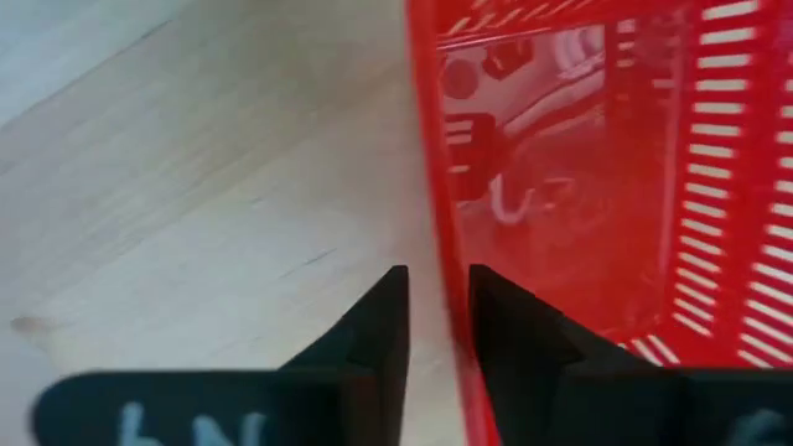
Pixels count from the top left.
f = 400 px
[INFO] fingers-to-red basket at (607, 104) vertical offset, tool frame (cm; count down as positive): -4.6
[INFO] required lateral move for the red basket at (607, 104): right
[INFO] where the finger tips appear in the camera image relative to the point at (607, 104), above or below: below
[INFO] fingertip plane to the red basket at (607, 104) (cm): 4.1
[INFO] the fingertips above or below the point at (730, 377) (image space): above
